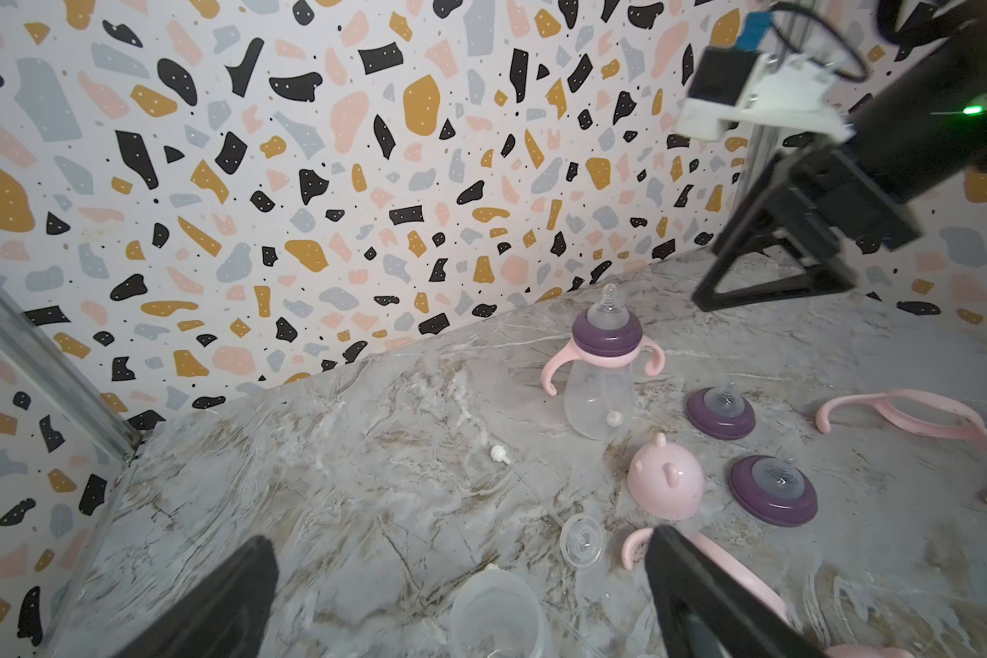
Is the bottle at column 608, row 341 to the gripper's left or to its right?
=> right
Along the approach direction, how far is the bottle at column 608, row 341 past the fingertips, in centimetres? Digits only.
=> 25.6
